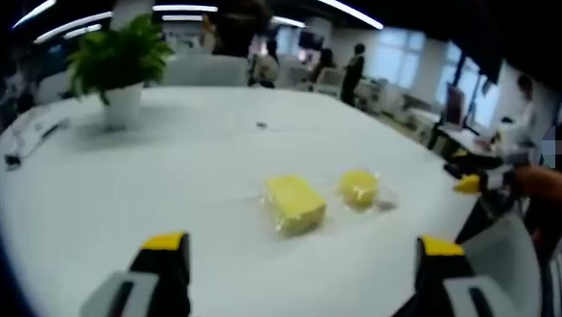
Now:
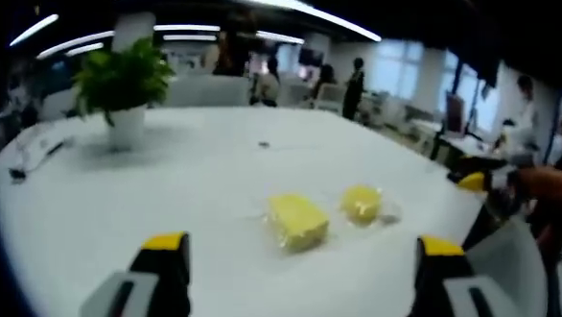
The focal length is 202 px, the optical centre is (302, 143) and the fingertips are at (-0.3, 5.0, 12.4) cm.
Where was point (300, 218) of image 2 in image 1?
[297, 201]
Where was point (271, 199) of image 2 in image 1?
[268, 181]
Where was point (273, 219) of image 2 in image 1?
[270, 200]
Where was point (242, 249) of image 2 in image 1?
[238, 231]
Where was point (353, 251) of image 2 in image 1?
[350, 236]
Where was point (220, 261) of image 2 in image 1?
[215, 245]
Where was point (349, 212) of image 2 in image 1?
[346, 196]
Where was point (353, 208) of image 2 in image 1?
[350, 193]
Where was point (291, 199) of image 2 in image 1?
[288, 181]
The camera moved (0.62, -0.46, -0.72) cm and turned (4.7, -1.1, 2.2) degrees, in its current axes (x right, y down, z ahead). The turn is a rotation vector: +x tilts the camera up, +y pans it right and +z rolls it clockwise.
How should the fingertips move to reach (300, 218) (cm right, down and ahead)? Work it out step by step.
In image 1: (297, 201)
Lens distortion: small
Corrected for the turn = (297, 201) rotated by (-4.7, 1.1, -2.2) degrees = (303, 219)
Disparity in x = 303 - 300 = 3 px, too small to triangulate
Estimated depth: about 29.0 cm
Right of the camera: about -0.3 cm
Down from the camera: about 11.4 cm
Offset = (right, down, depth) - fingertips = (-0.3, 11.4, 29.0) - (-0.3, 5.0, 12.4) = (0.0, 6.4, 16.6) cm
Between the fingers? no
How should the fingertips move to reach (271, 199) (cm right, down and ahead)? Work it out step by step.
In image 1: (268, 181)
Lens distortion: small
Corrected for the turn = (268, 181) rotated by (-4.7, 1.1, -2.2) degrees = (273, 200)
Disparity in x = 273 - 271 = 2 px, too small to triangulate
Estimated depth: about 32.2 cm
Right of the camera: about -5.2 cm
Down from the camera: about 9.2 cm
Offset = (right, down, depth) - fingertips = (-5.2, 9.2, 32.2) - (-0.3, 5.0, 12.4) = (-4.9, 4.2, 19.8) cm
Between the fingers? no
